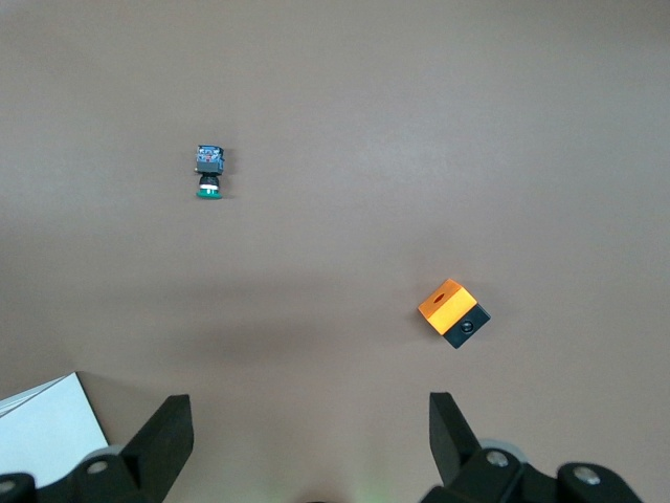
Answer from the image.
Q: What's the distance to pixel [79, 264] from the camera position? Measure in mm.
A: Its depth is about 664 mm.
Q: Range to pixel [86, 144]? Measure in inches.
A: About 25.2 in from the camera.
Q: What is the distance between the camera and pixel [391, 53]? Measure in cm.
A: Somewhere near 62.2 cm.
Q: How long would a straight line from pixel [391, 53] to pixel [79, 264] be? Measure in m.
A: Estimated: 0.606 m.
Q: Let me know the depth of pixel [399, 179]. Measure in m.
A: Looks like 0.646 m.
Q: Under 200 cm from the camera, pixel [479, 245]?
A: Yes.
